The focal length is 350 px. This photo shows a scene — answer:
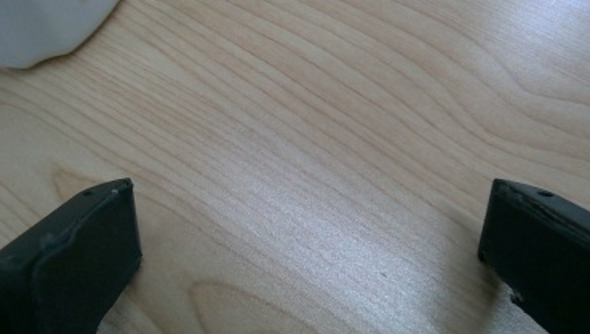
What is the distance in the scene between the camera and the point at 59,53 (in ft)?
0.397

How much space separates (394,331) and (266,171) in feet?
0.184

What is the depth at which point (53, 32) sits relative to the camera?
116 mm

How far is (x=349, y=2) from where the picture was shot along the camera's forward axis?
0.471 feet

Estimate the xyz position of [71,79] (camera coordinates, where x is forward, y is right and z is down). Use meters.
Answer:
(0.119, -0.080, -0.031)

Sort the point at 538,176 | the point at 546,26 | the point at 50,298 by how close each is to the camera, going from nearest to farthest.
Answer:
the point at 50,298 < the point at 538,176 < the point at 546,26

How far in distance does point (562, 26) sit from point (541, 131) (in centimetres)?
5.3

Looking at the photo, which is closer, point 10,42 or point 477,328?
point 477,328

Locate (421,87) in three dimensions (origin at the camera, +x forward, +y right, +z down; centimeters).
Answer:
(12.5, 4.4, -2.8)

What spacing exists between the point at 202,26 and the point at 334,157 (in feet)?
0.246

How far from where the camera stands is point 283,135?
11.3 cm

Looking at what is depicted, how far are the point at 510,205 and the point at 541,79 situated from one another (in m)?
0.078

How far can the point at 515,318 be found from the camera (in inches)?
3.63

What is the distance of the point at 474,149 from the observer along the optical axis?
0.115 m

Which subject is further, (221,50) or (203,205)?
(221,50)

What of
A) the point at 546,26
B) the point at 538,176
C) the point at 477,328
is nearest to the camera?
the point at 477,328

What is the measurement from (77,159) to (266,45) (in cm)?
7.6

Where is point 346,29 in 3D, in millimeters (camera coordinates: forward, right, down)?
(136, 20, -53)

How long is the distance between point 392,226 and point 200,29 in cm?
10.1

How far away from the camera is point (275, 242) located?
97mm

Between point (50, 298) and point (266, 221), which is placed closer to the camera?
point (50, 298)

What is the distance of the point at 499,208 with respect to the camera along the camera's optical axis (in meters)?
0.080

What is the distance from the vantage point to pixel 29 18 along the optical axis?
110mm
